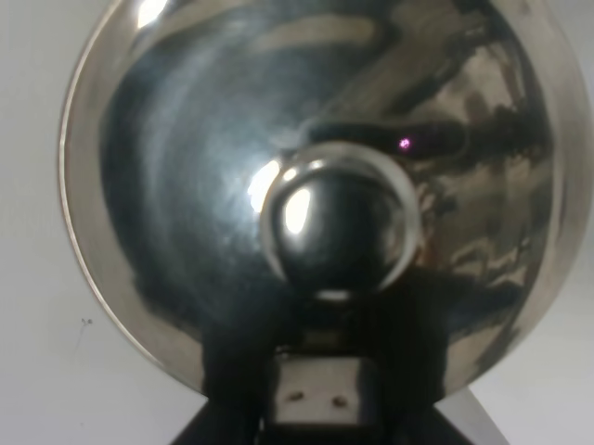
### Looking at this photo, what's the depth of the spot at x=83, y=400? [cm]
Roughly 29.5 cm.

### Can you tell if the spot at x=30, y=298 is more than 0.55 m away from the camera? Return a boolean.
False

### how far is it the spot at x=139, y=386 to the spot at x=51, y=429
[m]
Roughly 0.050 m.

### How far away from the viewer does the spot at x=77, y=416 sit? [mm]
Roughly 294 mm.

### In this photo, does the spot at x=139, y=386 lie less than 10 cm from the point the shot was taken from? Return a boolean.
False

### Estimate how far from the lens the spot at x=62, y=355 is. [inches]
Roughly 11.6 in.

